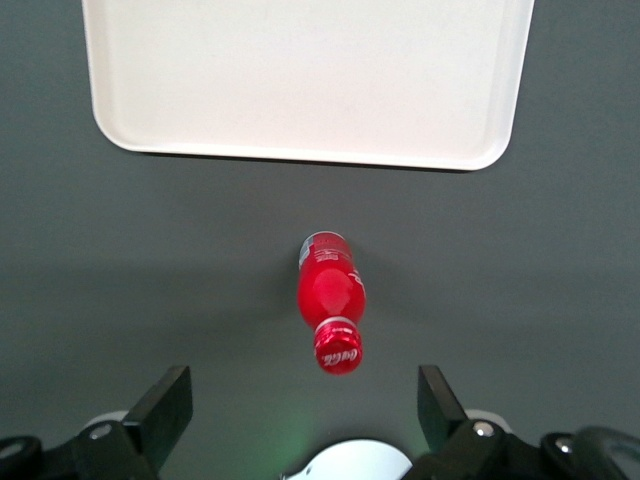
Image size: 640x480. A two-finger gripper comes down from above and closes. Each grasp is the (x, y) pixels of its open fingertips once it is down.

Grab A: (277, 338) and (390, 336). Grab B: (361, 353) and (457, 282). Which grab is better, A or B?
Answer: A

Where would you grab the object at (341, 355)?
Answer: [[296, 336], [372, 322]]

